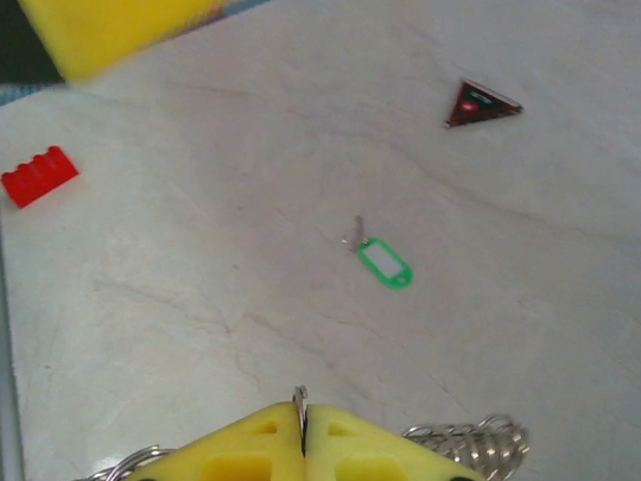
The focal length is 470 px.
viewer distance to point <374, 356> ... 11.8 inches
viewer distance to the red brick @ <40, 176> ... 16.6 inches
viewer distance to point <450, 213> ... 14.4 inches
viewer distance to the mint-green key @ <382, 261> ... 13.4 inches
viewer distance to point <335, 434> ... 3.1 inches
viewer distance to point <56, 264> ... 14.9 inches
